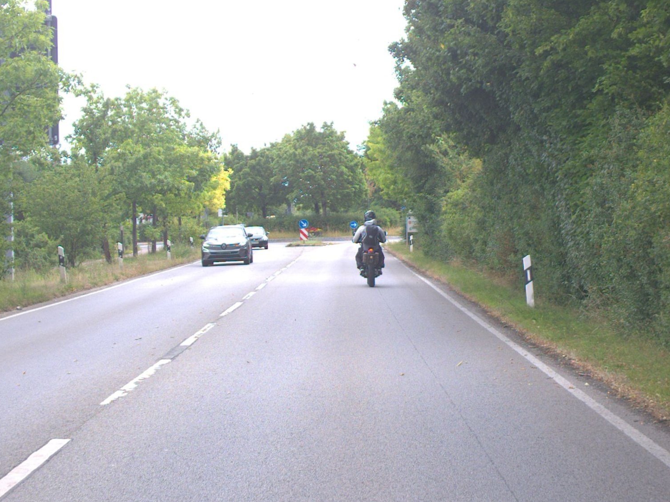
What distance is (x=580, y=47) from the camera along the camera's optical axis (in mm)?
19717

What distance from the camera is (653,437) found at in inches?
423

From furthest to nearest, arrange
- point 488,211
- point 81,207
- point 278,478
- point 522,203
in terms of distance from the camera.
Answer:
point 81,207 > point 488,211 > point 522,203 > point 278,478

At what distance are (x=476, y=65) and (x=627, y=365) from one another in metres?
10.8

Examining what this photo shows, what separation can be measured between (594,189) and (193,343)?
20.8 ft

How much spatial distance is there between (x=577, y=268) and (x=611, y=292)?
12.4 feet

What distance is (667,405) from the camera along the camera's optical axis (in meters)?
12.4

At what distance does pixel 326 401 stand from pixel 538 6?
878cm

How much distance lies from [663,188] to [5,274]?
22.6 metres

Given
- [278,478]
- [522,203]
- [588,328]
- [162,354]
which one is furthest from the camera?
[522,203]

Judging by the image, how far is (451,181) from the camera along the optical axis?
49.8 metres

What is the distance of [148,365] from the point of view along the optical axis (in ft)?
52.1

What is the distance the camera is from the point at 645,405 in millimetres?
12542

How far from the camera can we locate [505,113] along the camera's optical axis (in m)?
31.4

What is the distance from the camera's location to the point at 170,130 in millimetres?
66861

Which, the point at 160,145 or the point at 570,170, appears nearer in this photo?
the point at 570,170

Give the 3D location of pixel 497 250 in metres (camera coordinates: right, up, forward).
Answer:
(4.42, 0.00, 41.64)

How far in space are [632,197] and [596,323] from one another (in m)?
2.75

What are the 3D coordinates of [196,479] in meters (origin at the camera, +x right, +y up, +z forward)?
(-0.80, -1.32, 8.84)

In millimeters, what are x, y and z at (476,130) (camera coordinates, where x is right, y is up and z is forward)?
(3472, 2943, 37467)

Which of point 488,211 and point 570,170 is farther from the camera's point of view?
point 488,211

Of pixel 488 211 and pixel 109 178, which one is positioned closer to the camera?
pixel 488 211

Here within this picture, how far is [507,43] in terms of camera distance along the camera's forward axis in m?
21.1
